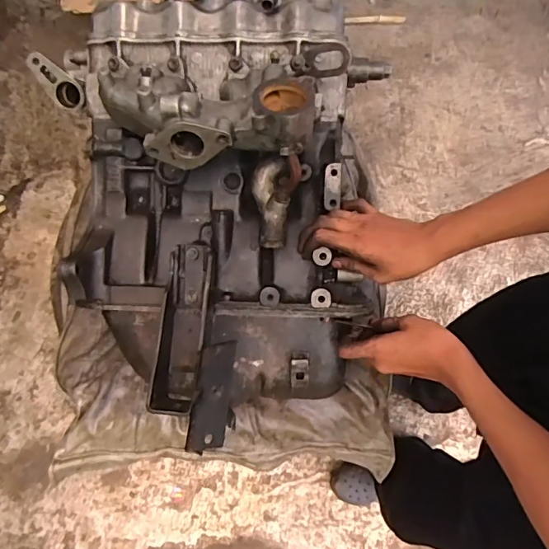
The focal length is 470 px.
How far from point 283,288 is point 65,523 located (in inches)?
39.01

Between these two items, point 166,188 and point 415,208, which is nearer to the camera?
point 166,188

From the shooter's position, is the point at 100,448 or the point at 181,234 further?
the point at 100,448

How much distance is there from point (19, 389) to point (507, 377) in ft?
3.93

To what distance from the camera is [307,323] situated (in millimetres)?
579

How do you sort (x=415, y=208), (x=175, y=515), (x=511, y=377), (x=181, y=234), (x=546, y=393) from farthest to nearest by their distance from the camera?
(x=415, y=208), (x=175, y=515), (x=181, y=234), (x=511, y=377), (x=546, y=393)

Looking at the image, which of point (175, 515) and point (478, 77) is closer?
point (175, 515)

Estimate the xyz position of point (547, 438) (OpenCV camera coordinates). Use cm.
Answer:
(22.9, 13.8, 39.0)

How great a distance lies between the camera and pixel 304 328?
0.58 meters

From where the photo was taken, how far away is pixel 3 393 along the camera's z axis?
123.3cm

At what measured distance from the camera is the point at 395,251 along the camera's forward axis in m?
0.48

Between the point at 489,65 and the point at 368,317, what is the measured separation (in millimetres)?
1230

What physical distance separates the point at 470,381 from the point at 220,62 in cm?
44.8

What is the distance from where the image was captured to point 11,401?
1.23 metres

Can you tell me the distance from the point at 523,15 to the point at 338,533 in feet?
5.22

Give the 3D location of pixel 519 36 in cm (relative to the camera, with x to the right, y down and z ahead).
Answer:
(74.8, -72.5, 142.3)

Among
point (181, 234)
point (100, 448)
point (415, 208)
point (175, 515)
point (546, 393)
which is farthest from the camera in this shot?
point (415, 208)

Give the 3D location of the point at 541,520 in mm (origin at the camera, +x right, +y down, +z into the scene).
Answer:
(195, 179, 340)

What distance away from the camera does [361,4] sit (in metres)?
1.49

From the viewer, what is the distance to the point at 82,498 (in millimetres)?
1167

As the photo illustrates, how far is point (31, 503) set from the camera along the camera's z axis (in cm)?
116.9

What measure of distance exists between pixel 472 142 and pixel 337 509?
1.08 metres

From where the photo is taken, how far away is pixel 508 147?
4.479 feet
